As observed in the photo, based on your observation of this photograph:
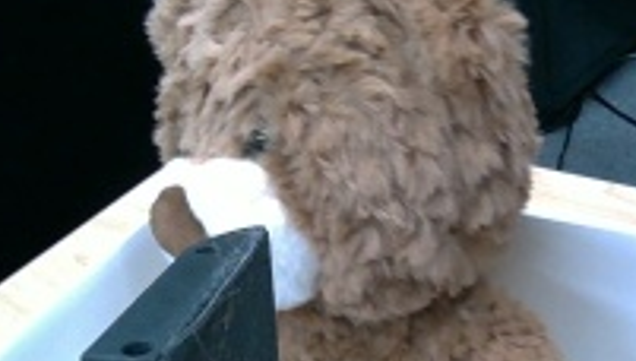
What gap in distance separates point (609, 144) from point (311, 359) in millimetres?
1490

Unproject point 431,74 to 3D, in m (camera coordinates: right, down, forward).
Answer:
(0.029, -0.027, 0.175)

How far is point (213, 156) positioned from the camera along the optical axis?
0.648ft

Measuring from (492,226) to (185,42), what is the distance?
0.373 feet

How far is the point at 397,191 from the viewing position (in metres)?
0.182

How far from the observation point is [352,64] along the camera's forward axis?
0.180 m

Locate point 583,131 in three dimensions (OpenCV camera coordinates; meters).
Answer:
(0.639, -0.121, 1.599)

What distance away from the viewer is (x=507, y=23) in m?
0.178

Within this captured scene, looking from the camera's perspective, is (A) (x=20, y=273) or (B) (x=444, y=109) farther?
(A) (x=20, y=273)

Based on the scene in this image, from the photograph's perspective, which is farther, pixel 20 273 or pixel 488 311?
pixel 20 273

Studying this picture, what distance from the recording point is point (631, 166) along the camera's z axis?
4.745 ft

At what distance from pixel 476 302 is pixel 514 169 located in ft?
0.162

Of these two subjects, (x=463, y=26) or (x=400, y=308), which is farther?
(x=400, y=308)

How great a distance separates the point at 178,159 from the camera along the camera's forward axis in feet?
0.707

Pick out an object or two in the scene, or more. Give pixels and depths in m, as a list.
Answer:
- bear (403,346): 0.210 m

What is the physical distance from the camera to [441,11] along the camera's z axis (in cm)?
17.1

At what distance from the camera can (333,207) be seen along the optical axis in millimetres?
184

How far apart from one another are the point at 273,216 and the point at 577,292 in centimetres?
13.0
